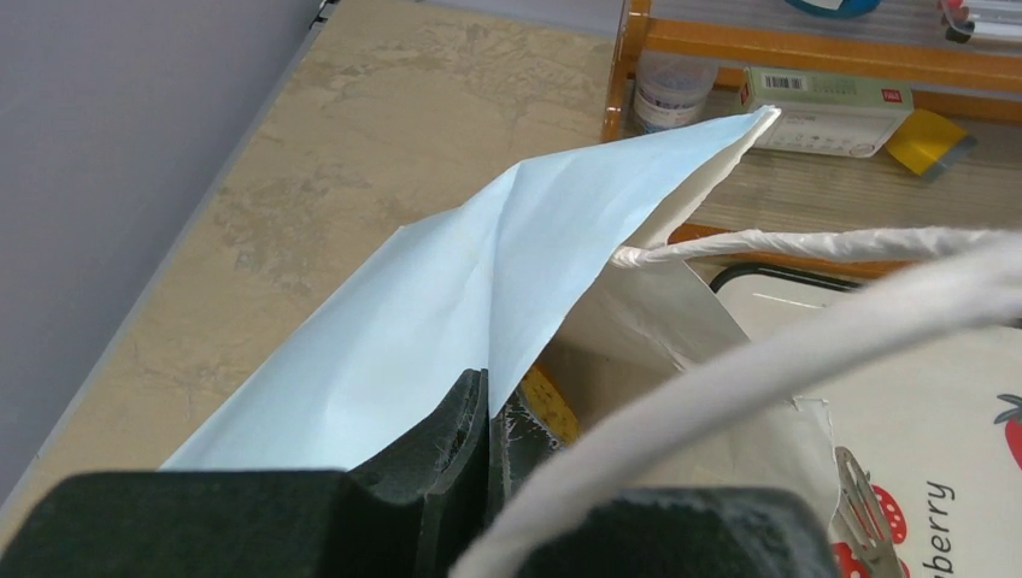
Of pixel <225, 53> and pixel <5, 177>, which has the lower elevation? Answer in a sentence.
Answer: It's pixel <225, 53>.
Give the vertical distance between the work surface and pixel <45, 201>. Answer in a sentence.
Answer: Its height is 69 mm.
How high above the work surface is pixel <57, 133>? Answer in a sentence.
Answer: Its height is 91 mm.
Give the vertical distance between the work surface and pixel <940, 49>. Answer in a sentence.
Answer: It's 156 mm up.
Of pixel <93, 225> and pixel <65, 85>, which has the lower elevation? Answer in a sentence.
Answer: It's pixel <93, 225>.
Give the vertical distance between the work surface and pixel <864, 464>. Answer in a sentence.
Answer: Its height is 0 mm.
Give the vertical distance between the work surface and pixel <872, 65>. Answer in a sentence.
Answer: Its height is 154 mm.
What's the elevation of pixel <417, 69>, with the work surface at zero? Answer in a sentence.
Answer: Its height is 0 mm.
